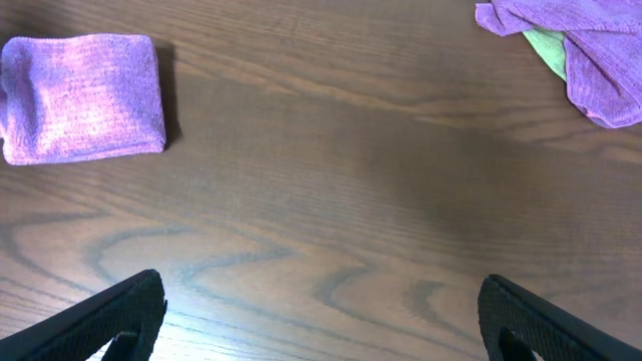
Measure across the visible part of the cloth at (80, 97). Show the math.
True span: about 12.7 cm
Edges: (79, 37), (83, 159)
Span in pixels = sqrt((83 - 79)^2 + (159 - 37)^2) = 122 px
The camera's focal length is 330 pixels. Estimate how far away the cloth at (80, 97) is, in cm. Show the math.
Distance = focal length * true span / span in pixels = 330 * 12.7 / 122 = 34.4 cm
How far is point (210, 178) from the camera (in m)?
0.352
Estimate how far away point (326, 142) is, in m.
0.369
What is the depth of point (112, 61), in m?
0.331
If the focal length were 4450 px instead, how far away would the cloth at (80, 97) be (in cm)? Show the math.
Distance = focal length * true span / span in pixels = 4450 * 12.7 / 122 = 463.2 cm
